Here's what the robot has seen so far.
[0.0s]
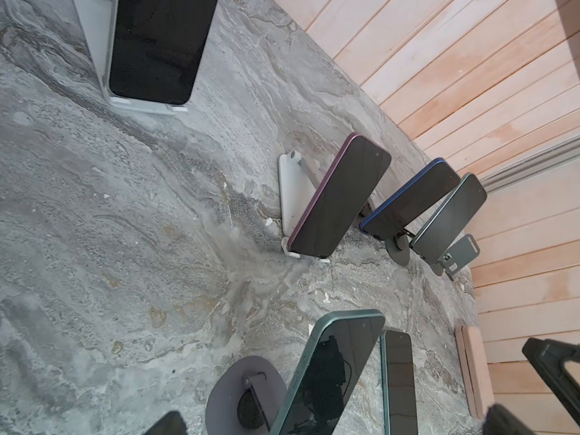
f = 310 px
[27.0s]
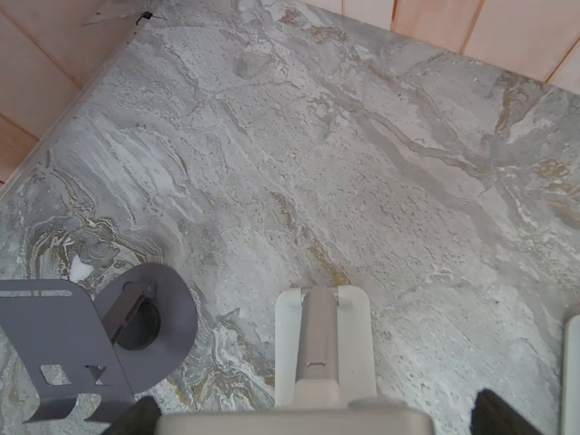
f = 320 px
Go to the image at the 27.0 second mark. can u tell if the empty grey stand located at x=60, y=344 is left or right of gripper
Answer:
left
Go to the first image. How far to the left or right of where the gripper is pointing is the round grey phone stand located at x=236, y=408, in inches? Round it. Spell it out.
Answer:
left: three inches
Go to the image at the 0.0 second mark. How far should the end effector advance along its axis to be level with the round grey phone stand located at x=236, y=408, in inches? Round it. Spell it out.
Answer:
five inches
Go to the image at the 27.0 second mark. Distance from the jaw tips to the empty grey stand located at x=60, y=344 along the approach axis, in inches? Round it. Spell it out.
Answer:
three inches
